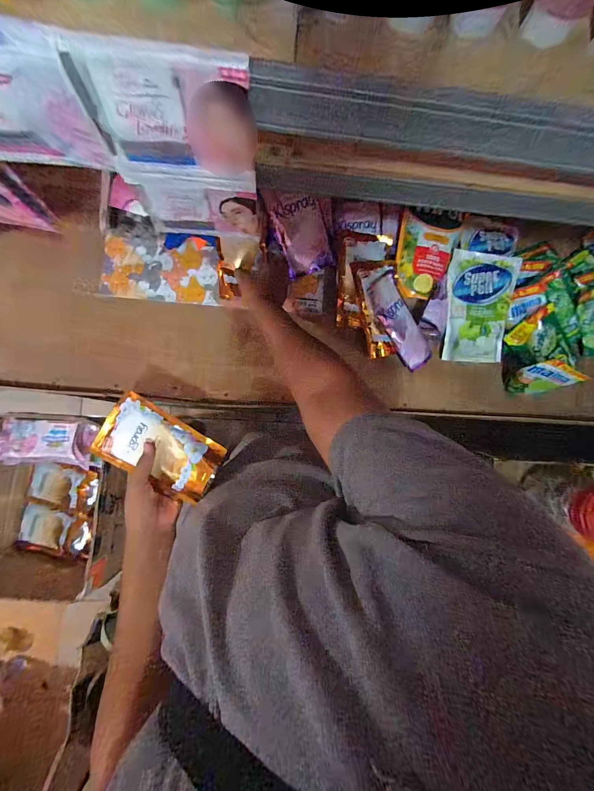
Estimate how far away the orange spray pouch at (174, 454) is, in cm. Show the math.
Opposite edges: (105, 418), (212, 480)
Physical size: about 19.3 cm
Apparent size = sqrt((212 - 105)^2 + (480 - 418)^2) = 124 px
Focal length: about 310 px
Distance from the camera = focal length * physical size / apparent size = 310 * 19.3 / 124 = 48.2 cm
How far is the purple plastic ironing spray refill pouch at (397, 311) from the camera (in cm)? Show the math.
Opposite edges: (371, 268), (418, 369)
Physical size: about 22.8 cm
Apparent size = sqrt((418 - 371)^2 + (369 - 268)^2) = 111 px
Distance from the camera = focal length * physical size / apparent size = 310 * 22.8 / 111 = 63.7 cm
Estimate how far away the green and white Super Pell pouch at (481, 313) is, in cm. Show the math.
Opposite edges: (485, 253), (470, 363)
Physical size: about 23.9 cm
Apparent size = sqrt((485 - 470)^2 + (363 - 253)^2) = 111 px
Distance from the camera = focal length * physical size / apparent size = 310 * 23.9 / 111 = 66.7 cm
